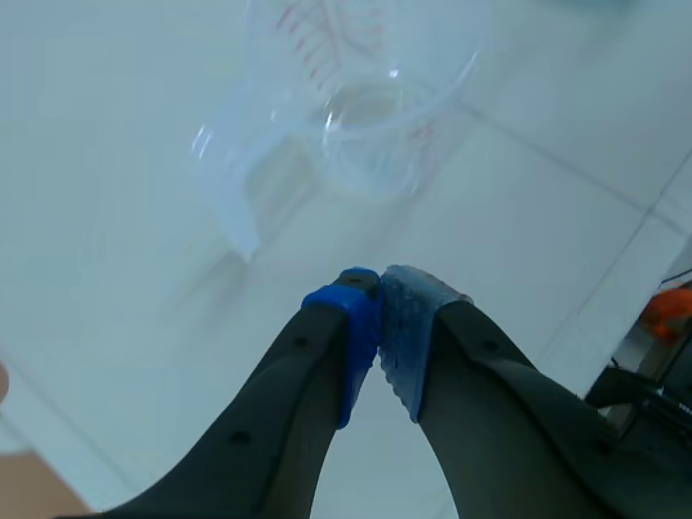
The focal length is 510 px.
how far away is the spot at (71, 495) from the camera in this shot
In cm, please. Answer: 25.5 centimetres.
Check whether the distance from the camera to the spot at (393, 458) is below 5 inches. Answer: No.
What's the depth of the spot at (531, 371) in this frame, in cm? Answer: 8.3 centimetres.
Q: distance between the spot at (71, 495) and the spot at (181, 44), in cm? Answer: 26.0 centimetres.
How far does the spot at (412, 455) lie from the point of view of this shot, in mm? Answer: 223 millimetres.
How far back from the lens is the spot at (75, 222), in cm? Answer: 27.5 centimetres.
